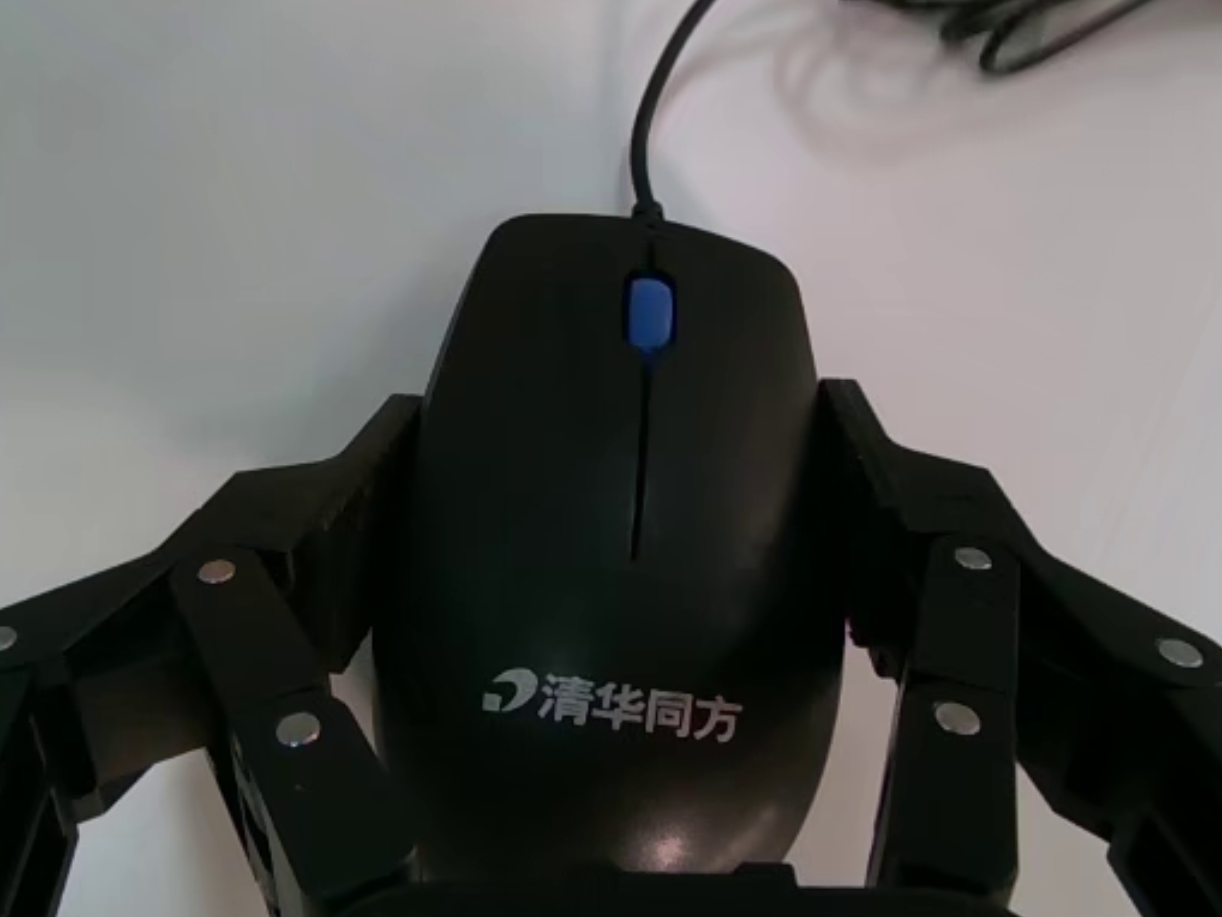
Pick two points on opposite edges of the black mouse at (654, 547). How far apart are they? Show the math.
Physical size ≈ 5.1 cm
Opposite edges: (409, 547), (812, 547)
Apparent size = 812 - 409 = 403 px
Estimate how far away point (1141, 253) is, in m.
0.220
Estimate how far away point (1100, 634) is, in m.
0.104
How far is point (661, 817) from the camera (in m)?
0.116
